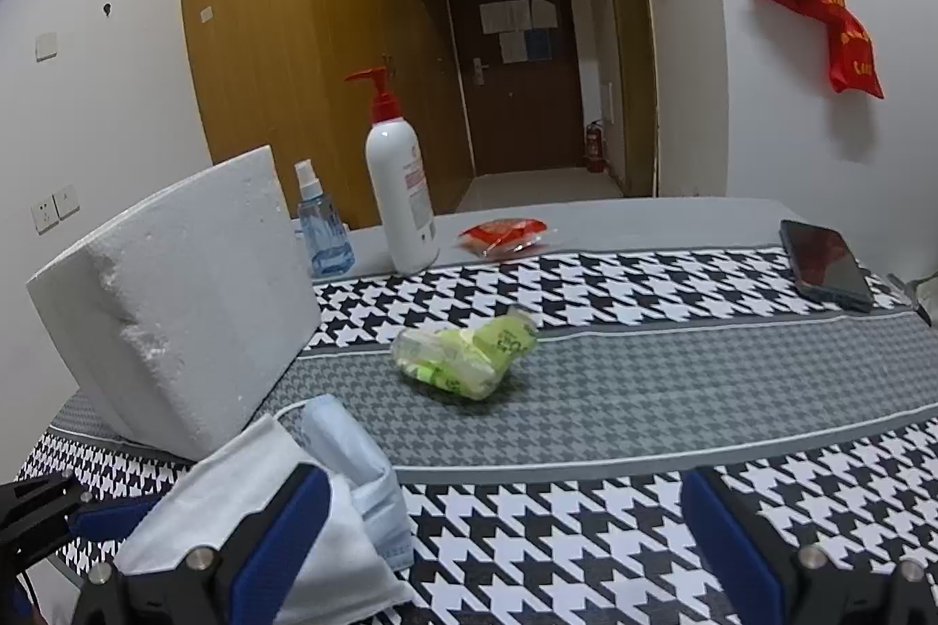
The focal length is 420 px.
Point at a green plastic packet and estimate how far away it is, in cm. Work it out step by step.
Pixel: (459, 360)
Endpoints: (462, 329), (475, 400)
Apparent size = √((475 − 462)² + (400 − 329)²) = 72 px
Actual size ≈ 4.0 cm
Depth = focal length × actual size / apparent size = 420 × 4.0 / 72 = 23.3 cm
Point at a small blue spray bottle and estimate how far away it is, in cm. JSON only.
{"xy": [322, 227], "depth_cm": 40.4}
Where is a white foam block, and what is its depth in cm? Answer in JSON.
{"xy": [177, 314], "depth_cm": 18.8}
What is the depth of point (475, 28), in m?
2.890
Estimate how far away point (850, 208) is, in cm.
108.3
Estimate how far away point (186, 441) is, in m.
0.204
